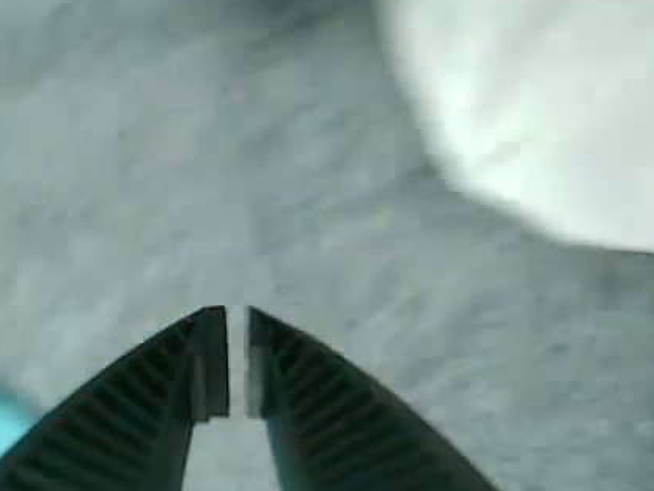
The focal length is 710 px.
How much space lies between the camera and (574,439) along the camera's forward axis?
0.232 m

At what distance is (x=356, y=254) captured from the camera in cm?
20.4

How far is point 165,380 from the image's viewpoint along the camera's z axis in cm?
11.1

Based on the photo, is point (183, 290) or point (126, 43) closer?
point (126, 43)

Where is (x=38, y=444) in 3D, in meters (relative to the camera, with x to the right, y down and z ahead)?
(-0.038, 0.026, 0.093)

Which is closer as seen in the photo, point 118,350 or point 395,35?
point 395,35

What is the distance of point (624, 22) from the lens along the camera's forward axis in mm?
183

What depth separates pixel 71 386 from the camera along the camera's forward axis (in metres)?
0.216

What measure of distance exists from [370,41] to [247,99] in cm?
3.5

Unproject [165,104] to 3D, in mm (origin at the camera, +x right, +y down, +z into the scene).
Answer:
(-42, -37, 183)

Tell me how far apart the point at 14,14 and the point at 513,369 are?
172mm

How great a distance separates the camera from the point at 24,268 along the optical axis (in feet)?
0.654

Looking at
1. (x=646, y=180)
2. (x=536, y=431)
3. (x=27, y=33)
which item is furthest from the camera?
(x=536, y=431)

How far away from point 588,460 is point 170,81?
6.82 inches

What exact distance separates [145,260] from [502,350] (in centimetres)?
10.9

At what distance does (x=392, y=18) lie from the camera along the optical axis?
7.02 inches

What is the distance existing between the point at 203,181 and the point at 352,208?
0.042m

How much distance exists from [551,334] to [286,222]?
0.280ft

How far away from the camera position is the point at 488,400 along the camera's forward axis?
0.225 metres

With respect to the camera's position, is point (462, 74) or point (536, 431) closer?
point (462, 74)

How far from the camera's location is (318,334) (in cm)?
21.3

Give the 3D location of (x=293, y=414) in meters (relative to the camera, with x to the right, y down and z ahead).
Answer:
(-0.005, 0.024, 0.104)

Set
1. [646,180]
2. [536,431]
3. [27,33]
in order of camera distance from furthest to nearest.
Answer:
[536,431]
[646,180]
[27,33]
